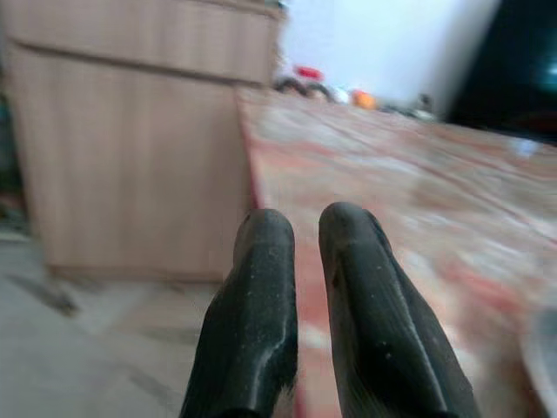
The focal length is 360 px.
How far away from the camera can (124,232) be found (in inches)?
40.56

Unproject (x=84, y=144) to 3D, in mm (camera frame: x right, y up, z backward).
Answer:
(-490, 160, -876)

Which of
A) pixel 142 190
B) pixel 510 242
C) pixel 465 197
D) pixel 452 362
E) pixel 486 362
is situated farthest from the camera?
pixel 142 190

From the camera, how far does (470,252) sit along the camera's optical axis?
0.29 m

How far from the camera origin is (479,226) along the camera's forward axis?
349 mm

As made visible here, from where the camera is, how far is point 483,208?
0.40 m

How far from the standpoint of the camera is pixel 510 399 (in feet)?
0.55

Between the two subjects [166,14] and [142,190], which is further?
[142,190]

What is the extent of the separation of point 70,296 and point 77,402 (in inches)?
13.84

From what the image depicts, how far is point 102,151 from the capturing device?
891 mm

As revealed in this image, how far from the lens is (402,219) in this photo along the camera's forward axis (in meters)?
0.33

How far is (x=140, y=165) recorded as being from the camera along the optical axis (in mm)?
923

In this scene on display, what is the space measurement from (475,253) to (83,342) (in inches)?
38.68

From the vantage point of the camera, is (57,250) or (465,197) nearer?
(465,197)

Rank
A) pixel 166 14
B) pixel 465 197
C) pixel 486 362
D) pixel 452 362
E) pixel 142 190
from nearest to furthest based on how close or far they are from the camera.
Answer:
pixel 452 362, pixel 486 362, pixel 465 197, pixel 166 14, pixel 142 190

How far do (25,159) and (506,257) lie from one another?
102.2cm

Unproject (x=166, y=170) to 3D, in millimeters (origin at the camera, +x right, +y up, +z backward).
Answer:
(-306, 102, -939)

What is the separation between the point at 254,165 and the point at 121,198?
71.9 cm

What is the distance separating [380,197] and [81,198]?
0.87 meters

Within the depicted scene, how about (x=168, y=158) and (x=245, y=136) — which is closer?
(x=245, y=136)

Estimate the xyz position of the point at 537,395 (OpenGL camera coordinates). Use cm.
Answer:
(12.5, -9.2, -17.4)

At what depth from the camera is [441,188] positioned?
43.0 centimetres

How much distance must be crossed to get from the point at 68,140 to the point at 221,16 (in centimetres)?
47.7
